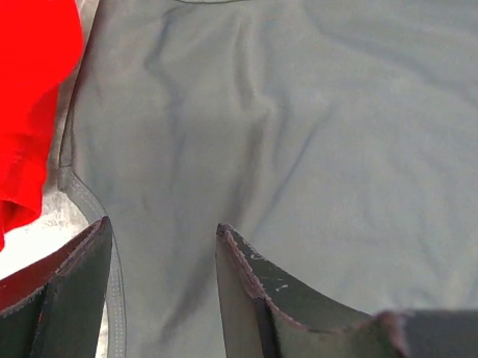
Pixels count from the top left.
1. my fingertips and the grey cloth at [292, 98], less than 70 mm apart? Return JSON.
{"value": false}
